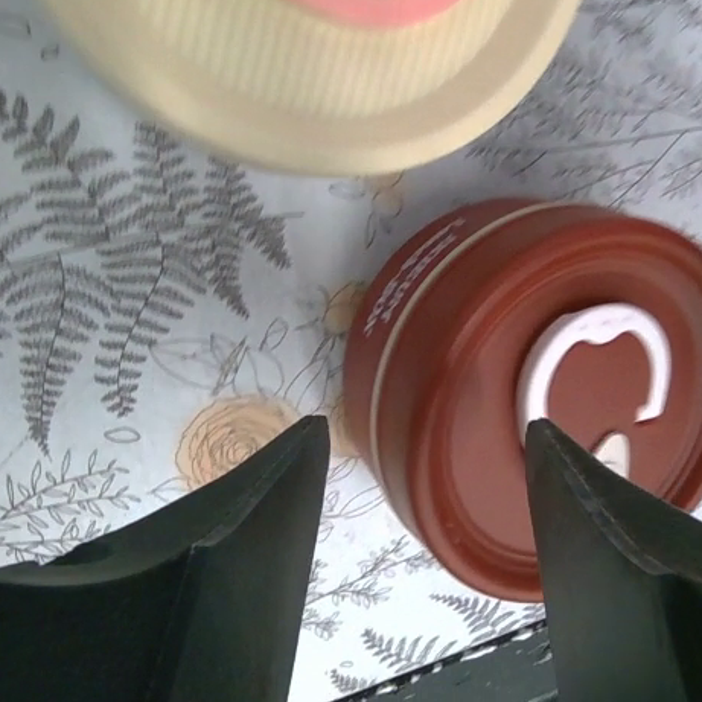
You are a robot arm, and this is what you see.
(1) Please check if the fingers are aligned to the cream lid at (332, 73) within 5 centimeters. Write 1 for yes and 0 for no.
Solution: 0
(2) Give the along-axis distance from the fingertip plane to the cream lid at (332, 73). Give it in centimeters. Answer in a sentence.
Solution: The fingertips would draw even with the cream lid at (332, 73) after a forward move of 4.3 centimeters.
